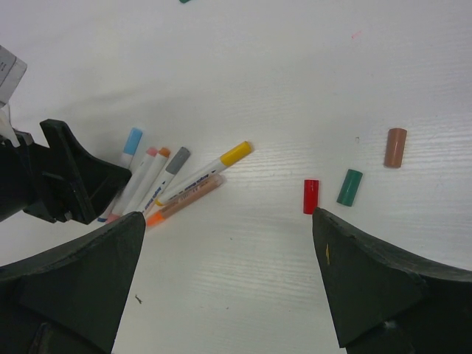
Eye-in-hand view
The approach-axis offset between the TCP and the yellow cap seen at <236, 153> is 12.0 centimetres.
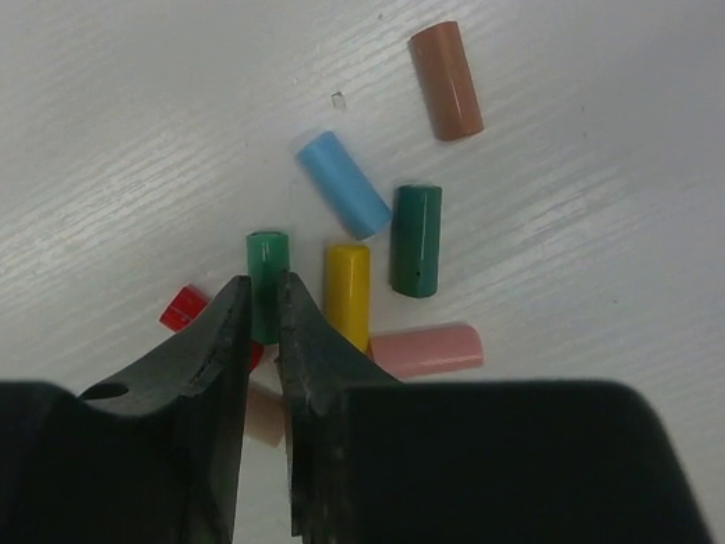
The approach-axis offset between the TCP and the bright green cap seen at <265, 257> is 1.0 centimetres.
